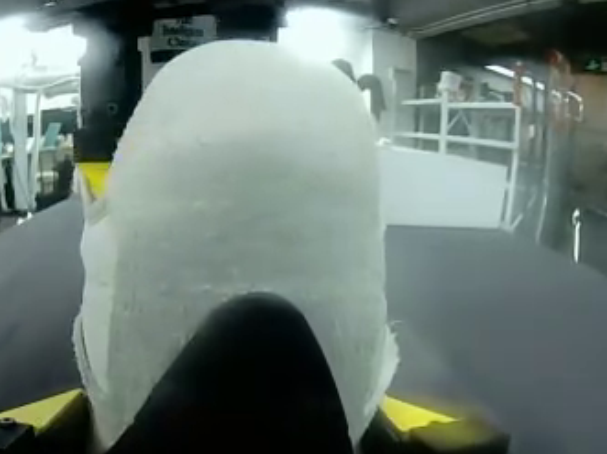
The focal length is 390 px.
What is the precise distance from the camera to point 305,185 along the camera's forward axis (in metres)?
0.08

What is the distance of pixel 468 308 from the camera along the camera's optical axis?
0.26m

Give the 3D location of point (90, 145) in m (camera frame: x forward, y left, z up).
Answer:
(0.132, 0.081, 0.034)

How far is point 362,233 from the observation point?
0.09 m

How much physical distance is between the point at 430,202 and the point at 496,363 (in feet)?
1.15

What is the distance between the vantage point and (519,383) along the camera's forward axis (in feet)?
0.54

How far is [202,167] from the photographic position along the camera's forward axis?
0.07 meters

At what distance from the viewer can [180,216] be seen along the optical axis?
0.244ft

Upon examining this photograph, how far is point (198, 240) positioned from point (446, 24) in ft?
17.38

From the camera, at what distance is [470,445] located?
0.235 ft

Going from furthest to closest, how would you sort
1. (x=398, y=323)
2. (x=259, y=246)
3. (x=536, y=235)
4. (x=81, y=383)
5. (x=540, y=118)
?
(x=536, y=235), (x=540, y=118), (x=398, y=323), (x=81, y=383), (x=259, y=246)

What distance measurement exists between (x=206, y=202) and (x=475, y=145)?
4255 millimetres

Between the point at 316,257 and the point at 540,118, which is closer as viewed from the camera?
the point at 316,257

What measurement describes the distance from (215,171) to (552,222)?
12.771ft

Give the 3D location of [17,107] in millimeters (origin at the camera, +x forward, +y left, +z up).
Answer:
(1545, 1440, 677)

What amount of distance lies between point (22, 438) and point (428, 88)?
562.7 cm

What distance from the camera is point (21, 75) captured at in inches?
56.37

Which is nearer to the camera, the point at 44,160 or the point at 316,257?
the point at 316,257

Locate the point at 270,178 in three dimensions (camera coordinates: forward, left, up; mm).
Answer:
(77, 6, 10)

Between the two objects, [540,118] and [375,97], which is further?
[375,97]

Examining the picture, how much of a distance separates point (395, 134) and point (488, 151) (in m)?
1.55

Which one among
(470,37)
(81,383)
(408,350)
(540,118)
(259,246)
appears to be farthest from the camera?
(470,37)

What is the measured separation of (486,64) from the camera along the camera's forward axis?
14.819ft
